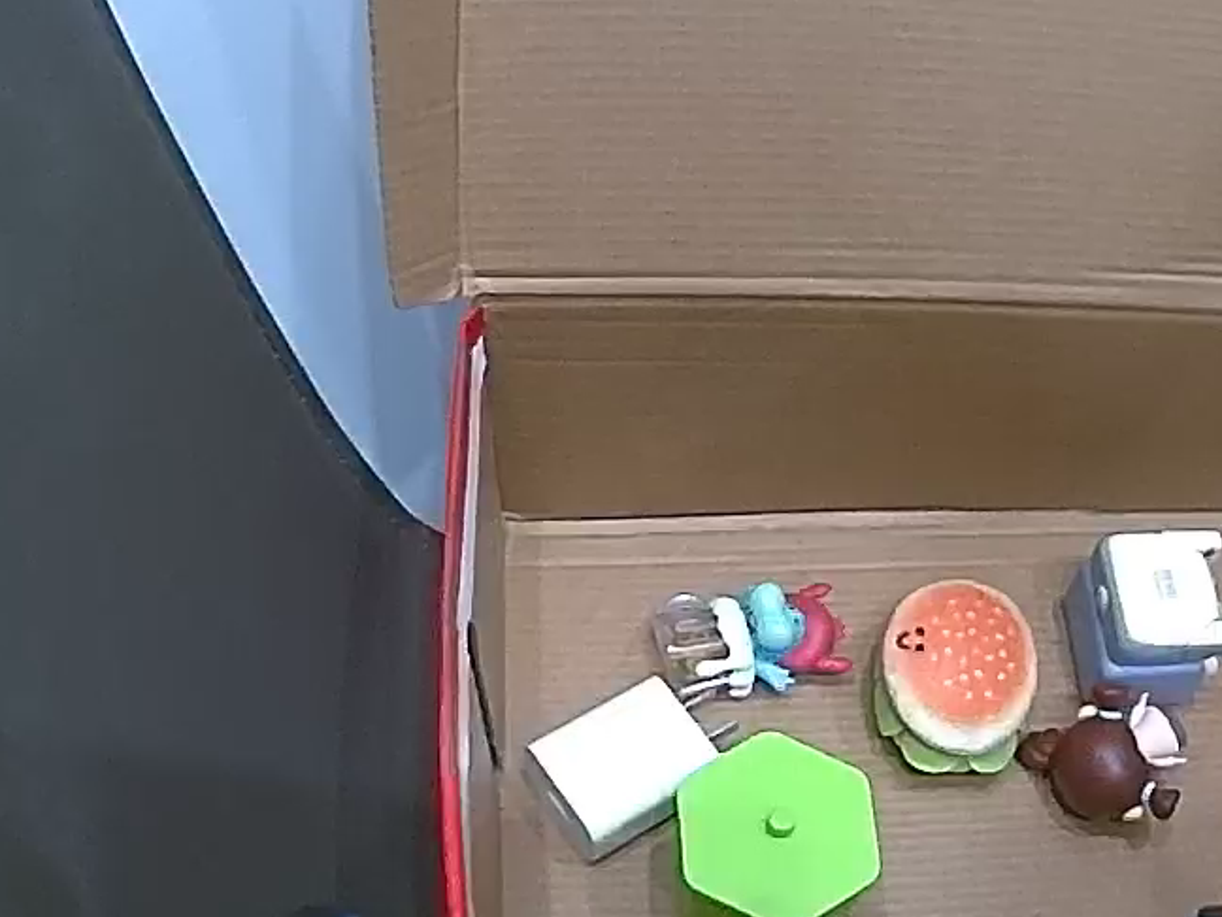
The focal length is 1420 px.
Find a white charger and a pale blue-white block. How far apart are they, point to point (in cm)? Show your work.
White charger: pixel (613, 776), depth ≈ 39.8 cm
Pale blue-white block: pixel (1149, 606), depth ≈ 41.8 cm
Difference in the image plane ≈ 16.5 cm
Depth difference = 41.8 - 39.8 = 2.0 cm
Total distance = √(difference in the image plane² + depth difference²) = √(16.5² + 2.0²) = 16.6 cm
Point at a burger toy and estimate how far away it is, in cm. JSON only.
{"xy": [955, 668], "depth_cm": 41.9}
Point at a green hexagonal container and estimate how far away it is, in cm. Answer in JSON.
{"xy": [776, 851], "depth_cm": 36.2}
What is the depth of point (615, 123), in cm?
35.5
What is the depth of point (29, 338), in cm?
23.5
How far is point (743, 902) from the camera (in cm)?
35.5
